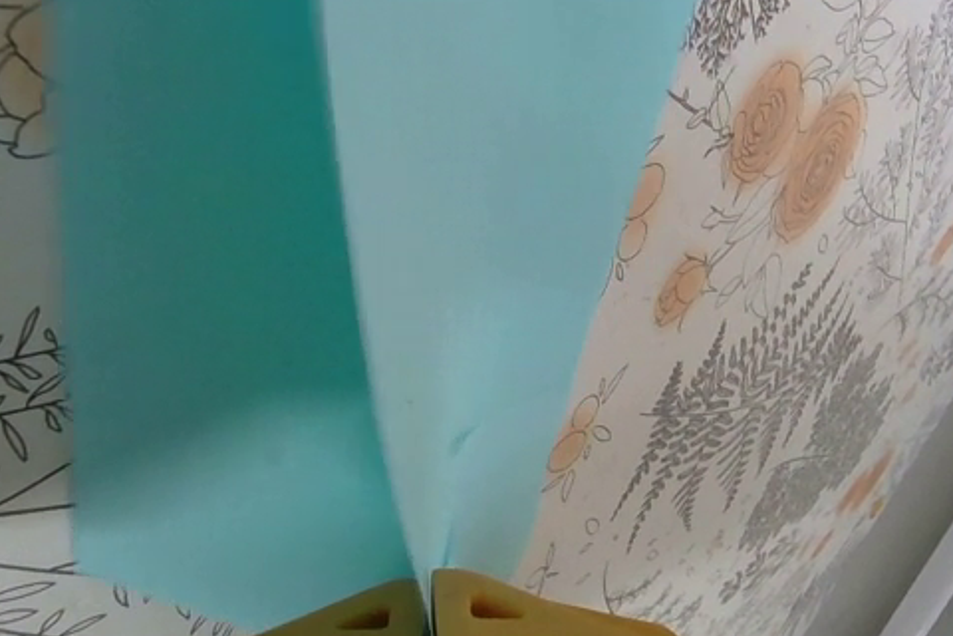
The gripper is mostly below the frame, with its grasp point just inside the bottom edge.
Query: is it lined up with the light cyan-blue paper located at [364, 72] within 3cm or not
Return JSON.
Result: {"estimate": false}
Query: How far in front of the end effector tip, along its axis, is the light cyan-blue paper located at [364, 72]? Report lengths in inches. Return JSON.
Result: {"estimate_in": 1}
